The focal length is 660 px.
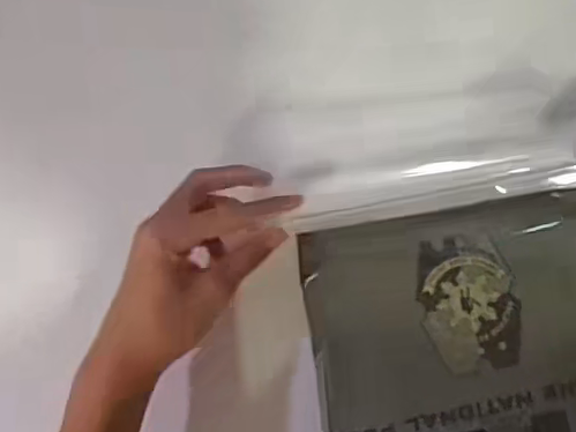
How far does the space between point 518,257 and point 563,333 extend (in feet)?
0.188

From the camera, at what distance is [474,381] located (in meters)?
0.401

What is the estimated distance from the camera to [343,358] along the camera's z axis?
43.7 cm

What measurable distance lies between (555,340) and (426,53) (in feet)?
0.869

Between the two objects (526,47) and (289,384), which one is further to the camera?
(526,47)

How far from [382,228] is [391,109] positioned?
0.417 ft

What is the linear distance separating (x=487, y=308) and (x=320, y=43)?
0.879 ft

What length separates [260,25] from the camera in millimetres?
562

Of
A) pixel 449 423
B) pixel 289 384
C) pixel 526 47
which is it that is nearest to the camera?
pixel 449 423

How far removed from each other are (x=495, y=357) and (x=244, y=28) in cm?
33.4

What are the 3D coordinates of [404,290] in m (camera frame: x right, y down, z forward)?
(0.079, 0.049, 0.436)

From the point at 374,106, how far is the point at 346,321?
0.618 ft

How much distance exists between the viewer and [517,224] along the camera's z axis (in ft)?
1.410

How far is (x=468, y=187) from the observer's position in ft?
1.511

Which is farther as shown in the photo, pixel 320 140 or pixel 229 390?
pixel 320 140

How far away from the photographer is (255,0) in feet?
1.860

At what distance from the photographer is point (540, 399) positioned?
0.384 metres

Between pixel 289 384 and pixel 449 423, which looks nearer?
pixel 449 423

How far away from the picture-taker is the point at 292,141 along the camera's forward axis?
53.5 cm

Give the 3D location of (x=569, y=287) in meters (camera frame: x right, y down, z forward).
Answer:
(0.185, 0.047, 0.411)

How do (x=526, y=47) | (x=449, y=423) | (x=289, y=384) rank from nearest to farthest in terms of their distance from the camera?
(x=449, y=423), (x=289, y=384), (x=526, y=47)

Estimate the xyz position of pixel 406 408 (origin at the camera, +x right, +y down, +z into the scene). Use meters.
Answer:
(0.075, 0.119, 0.409)

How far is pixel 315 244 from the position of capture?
467 millimetres
